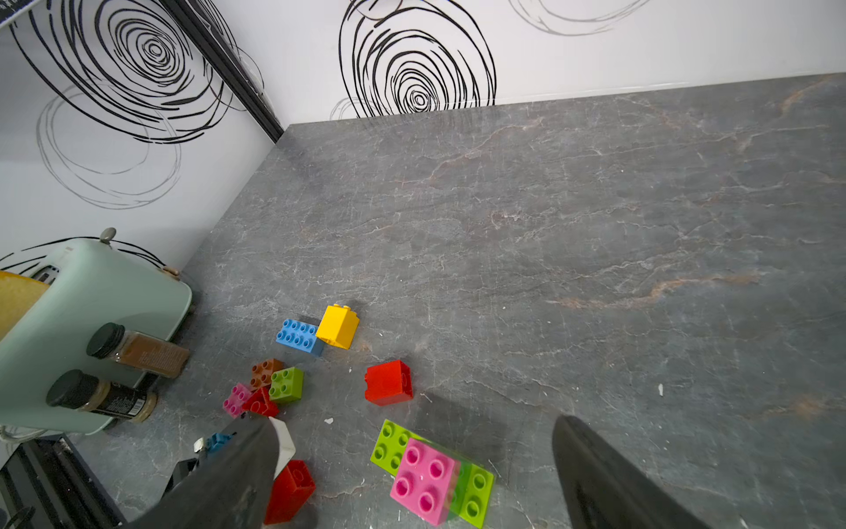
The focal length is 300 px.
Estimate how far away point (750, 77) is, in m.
0.364
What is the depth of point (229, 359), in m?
0.432
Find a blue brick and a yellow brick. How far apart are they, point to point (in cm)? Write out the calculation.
Blue brick: at (298, 333), depth ≈ 38.7 cm
Yellow brick: at (339, 324), depth ≈ 35.6 cm
Offset in the image plane ≈ 6.5 cm
Depth offset = 38.7 − 35.6 = 3.1 cm
Distance = √(offset in the image plane² + depth offset²) = √(6.5² + 3.1²) = 7.2 cm
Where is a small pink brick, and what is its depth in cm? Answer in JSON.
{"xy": [242, 393], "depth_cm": 36.6}
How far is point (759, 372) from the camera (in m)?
0.233
